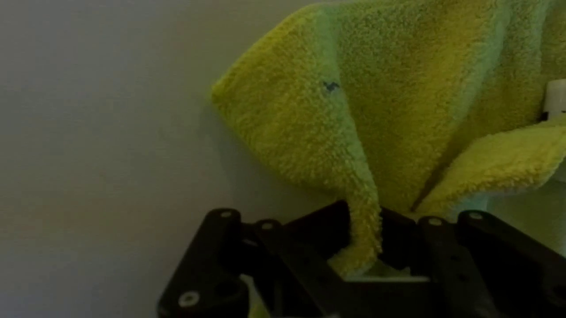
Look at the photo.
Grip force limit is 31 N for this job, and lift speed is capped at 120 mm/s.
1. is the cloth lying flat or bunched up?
Bunched up and creased
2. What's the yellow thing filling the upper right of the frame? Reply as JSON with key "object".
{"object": "towel"}
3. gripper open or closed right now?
Closed on some fabric
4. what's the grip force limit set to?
The grip force limit is 31 N.
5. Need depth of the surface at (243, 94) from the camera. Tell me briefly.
14.1 centimetres, roughly.
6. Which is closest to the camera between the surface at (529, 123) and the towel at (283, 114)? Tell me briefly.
That's the towel at (283, 114).
